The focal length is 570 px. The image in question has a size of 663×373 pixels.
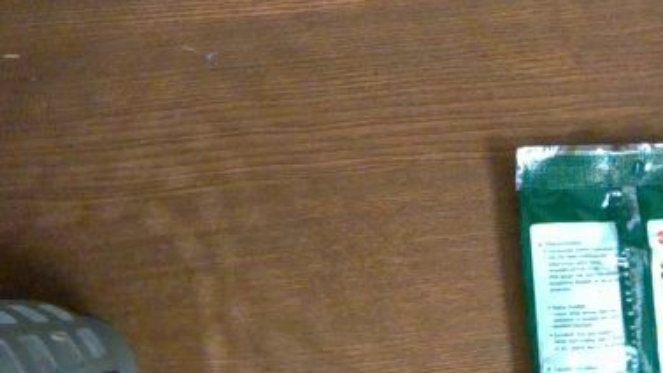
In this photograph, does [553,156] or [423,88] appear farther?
[423,88]

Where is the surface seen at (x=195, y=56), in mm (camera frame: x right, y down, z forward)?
(-83, -81, 377)

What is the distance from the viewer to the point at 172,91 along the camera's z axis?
0.378 m

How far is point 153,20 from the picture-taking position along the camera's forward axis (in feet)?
1.262

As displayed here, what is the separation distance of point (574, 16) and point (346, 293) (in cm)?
22.1

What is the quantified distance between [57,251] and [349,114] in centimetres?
19.9

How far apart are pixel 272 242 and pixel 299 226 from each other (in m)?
0.019

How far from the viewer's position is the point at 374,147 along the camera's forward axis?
0.351m

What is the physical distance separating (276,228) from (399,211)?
0.076 metres

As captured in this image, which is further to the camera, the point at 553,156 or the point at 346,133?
the point at 346,133

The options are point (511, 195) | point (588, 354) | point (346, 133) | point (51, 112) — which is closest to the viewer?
point (588, 354)

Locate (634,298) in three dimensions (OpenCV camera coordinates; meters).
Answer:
(0.171, 0.064, 0.299)

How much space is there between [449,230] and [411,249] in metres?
0.026

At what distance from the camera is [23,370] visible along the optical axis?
27.8cm

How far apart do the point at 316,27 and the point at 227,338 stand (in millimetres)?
200

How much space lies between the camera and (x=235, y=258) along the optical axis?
0.359 metres

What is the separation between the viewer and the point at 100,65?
0.388 meters

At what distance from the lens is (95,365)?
12.80 inches

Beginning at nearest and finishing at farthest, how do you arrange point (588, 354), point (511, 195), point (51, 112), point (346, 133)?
point (588, 354) → point (511, 195) → point (346, 133) → point (51, 112)

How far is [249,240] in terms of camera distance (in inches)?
14.13

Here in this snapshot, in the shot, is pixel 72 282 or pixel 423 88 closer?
pixel 423 88

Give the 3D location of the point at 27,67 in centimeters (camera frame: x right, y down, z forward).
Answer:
(-19.0, -7.5, 39.7)

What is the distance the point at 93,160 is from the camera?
0.382m
